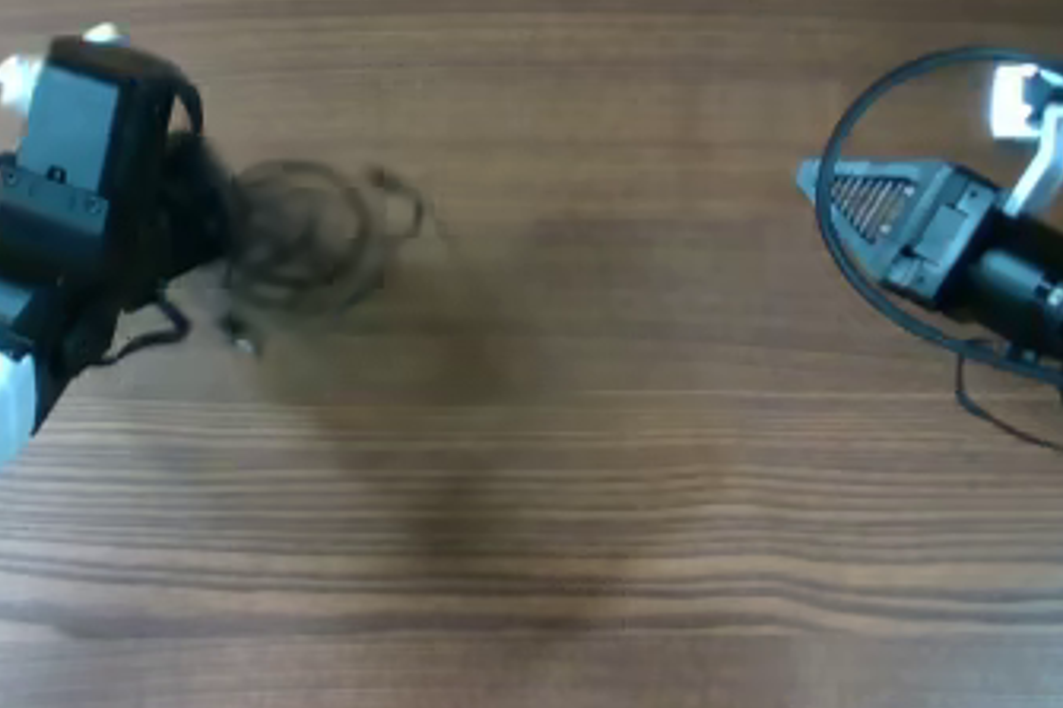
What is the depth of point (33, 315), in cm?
54.7
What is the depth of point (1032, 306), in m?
0.671
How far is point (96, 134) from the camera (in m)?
0.589
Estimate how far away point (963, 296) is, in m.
0.694
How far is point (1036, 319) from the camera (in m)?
0.672
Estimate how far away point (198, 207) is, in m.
0.719
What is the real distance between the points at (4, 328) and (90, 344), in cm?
5.2
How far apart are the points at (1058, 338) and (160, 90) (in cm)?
42.4
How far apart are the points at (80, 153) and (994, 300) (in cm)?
42.9
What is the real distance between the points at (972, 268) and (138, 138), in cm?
39.6
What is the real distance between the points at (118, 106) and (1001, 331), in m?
0.429
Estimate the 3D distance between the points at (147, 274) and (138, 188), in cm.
6.1
